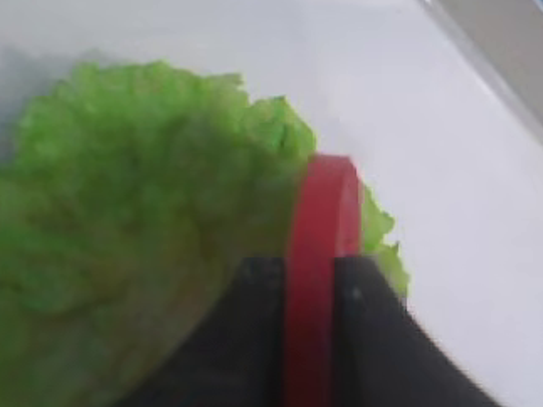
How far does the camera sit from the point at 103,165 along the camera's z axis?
175 mm

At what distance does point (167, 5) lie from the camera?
20.1cm

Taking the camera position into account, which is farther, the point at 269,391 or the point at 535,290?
the point at 535,290

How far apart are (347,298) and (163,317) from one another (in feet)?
0.29

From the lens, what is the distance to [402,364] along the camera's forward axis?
87 mm

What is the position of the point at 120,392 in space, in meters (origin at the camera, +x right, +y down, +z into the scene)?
(-0.032, 0.040, 0.180)

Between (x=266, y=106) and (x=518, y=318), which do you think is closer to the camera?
(x=266, y=106)

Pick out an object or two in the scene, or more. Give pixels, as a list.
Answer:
- red tomato slice (311, 347)

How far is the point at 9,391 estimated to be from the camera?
6.78 inches

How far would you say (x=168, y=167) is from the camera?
0.593 feet

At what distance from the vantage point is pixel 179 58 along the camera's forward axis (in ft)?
0.66

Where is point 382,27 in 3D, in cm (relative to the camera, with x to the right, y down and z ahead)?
(3.0, -4.8, 21.9)

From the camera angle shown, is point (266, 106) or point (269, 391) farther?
point (266, 106)

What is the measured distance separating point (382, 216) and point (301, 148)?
25 mm

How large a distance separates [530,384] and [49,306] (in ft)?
0.46

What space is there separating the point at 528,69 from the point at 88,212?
127 millimetres

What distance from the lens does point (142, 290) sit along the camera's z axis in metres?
0.18

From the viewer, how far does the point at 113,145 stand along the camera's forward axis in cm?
17.6
